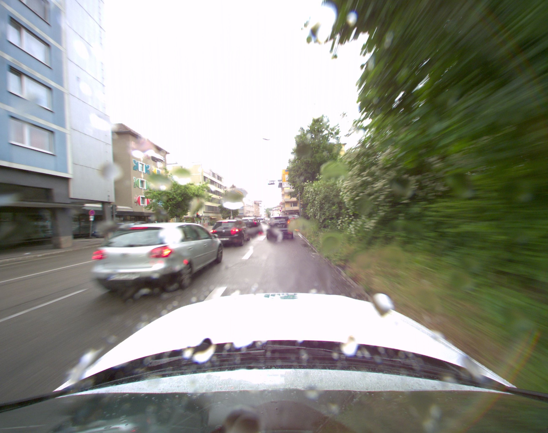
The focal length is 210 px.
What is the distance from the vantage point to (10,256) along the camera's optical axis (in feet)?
35.2

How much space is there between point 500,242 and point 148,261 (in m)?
5.28

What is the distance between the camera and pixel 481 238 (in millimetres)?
2346

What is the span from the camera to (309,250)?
882 centimetres

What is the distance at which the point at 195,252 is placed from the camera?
168 inches

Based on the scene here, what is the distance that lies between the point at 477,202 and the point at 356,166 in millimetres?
3530

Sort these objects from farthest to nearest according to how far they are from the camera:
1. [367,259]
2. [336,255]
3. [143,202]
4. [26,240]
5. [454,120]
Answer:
[143,202], [26,240], [336,255], [367,259], [454,120]

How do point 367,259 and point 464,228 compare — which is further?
point 367,259

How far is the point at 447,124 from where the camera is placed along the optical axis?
1.99m

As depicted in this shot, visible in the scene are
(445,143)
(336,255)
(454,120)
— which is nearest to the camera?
(454,120)

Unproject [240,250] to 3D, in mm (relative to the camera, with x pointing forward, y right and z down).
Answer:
(9510, -1736, 1594)

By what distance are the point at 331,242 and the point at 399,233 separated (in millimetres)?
2916

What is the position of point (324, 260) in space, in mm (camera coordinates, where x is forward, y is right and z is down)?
(6926, 1572, 1506)

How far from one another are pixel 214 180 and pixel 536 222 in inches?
2988

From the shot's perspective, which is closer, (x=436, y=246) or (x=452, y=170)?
(x=452, y=170)

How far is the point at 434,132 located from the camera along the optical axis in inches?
89.2

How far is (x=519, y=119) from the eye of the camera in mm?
1268

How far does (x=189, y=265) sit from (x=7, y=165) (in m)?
14.1

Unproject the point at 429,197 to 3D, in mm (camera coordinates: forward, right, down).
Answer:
(4095, 3034, -346)

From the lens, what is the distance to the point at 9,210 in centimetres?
1365

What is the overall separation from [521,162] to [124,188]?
3925 centimetres

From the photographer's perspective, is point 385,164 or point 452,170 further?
point 385,164

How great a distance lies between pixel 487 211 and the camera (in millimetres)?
2473
